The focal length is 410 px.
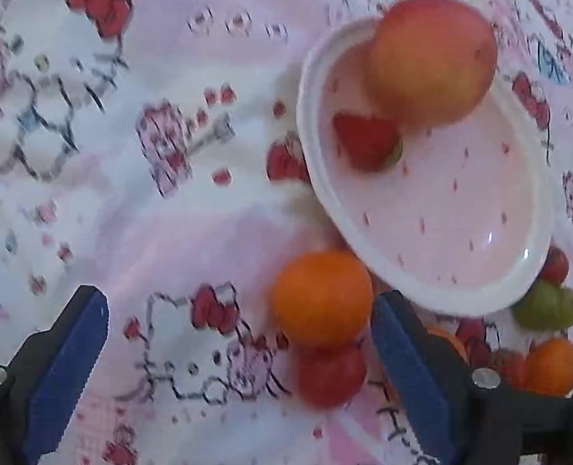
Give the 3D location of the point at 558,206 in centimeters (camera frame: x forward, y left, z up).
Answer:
(27.8, -22.1, 1.4)

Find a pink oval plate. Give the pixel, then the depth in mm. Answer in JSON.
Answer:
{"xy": [455, 226], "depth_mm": 246}

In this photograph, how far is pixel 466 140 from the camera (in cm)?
26.7

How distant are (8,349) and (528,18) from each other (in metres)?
0.47

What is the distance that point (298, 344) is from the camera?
0.564 feet

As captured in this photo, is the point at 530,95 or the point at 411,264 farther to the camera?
the point at 530,95

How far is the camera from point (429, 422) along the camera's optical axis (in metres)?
0.07

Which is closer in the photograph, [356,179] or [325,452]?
[325,452]

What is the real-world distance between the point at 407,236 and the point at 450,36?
11.3cm

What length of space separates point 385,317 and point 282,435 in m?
0.10

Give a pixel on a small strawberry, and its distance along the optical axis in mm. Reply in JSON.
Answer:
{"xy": [369, 141], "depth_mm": 210}

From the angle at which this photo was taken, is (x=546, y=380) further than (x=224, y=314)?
Yes

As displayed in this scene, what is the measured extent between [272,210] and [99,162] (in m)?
0.09

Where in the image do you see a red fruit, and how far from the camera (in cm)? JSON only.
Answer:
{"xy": [330, 375], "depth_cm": 17.1}

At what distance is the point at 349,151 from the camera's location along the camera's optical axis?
222 millimetres

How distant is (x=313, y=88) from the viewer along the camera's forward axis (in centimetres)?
21.0

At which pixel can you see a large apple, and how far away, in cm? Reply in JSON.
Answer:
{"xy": [432, 61], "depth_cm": 18.8}

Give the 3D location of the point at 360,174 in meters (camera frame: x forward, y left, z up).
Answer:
(0.228, -0.042, 0.032)

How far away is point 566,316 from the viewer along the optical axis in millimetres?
226

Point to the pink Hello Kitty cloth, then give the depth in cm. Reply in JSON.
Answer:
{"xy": [36, 159], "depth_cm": 16.0}

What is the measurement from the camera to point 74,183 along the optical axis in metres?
0.16

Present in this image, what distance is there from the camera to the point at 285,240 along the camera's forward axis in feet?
0.63
